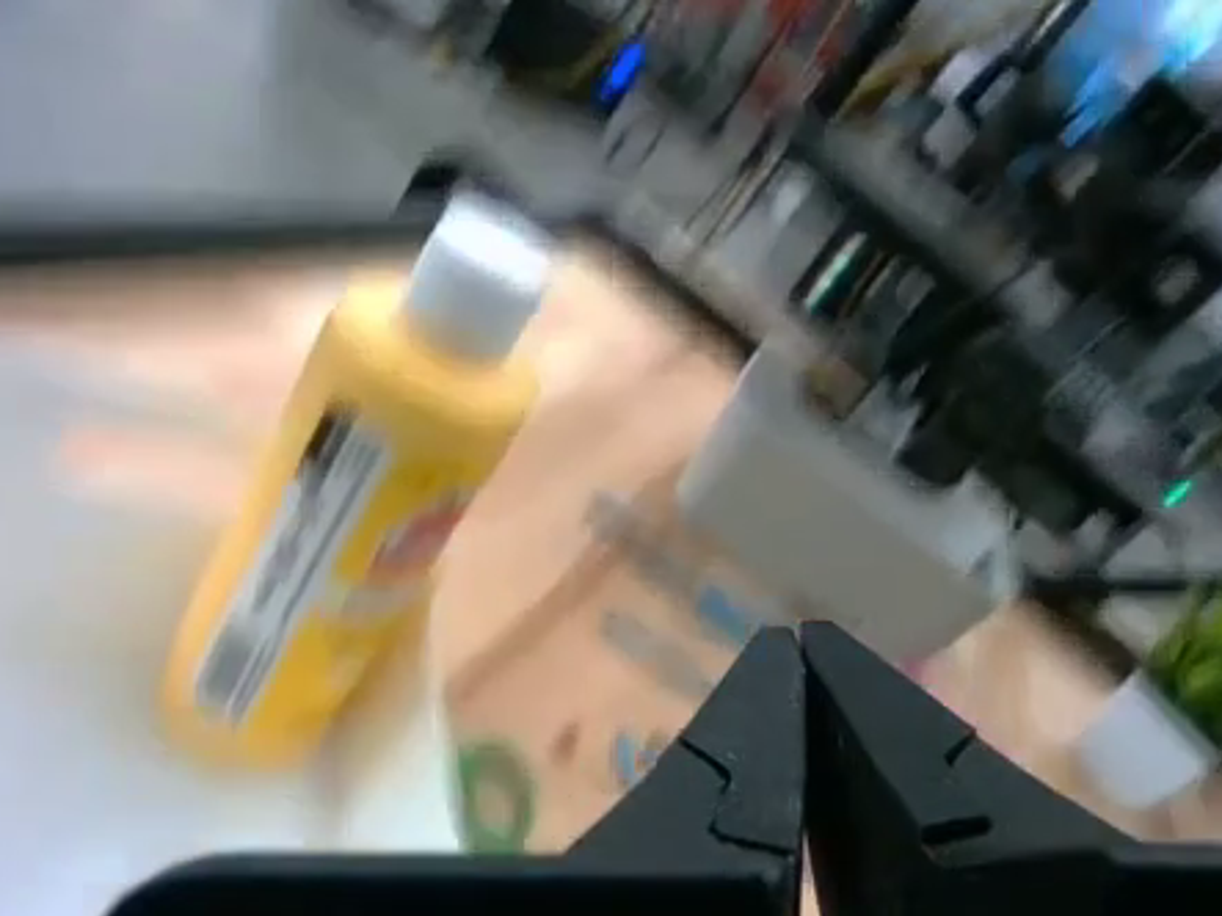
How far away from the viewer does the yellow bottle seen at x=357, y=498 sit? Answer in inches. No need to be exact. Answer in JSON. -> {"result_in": 8}
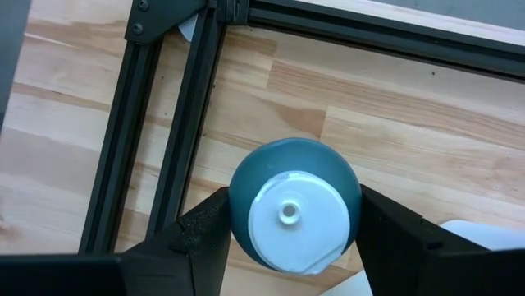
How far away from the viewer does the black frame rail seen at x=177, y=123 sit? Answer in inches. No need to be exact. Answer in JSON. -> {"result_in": 9}
